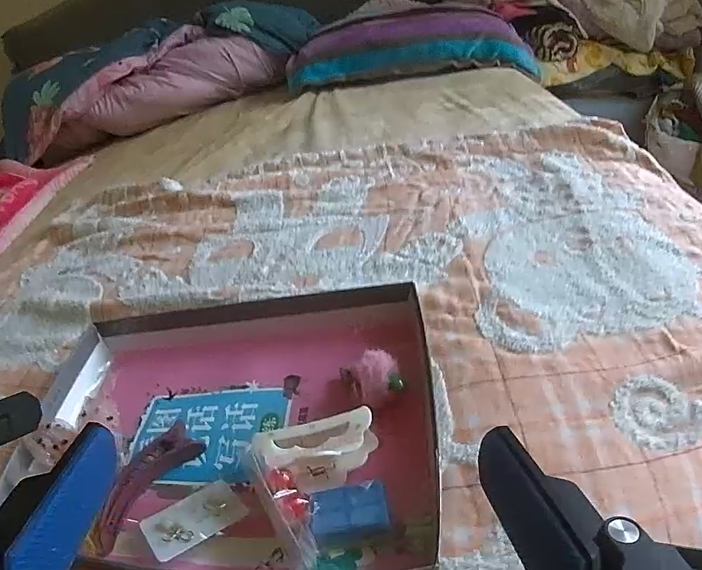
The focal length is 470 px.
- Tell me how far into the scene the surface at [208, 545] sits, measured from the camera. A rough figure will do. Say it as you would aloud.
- two hundred forty-one millimetres
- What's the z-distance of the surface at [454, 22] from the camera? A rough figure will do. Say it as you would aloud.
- one thousand twenty-five millimetres
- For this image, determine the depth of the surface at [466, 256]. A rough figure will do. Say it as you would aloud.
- four hundred forty-three millimetres
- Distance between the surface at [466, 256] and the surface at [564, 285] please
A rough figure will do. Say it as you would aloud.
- one hundred one millimetres
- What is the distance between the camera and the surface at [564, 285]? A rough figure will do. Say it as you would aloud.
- three hundred eighty-one millimetres
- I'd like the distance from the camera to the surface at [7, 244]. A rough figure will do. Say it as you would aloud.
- seven hundred fifty-six millimetres
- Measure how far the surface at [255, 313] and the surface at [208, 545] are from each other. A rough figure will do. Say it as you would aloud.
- one hundred ninety-five millimetres
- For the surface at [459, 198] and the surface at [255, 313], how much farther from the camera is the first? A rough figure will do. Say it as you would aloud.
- one hundred fifty-six millimetres
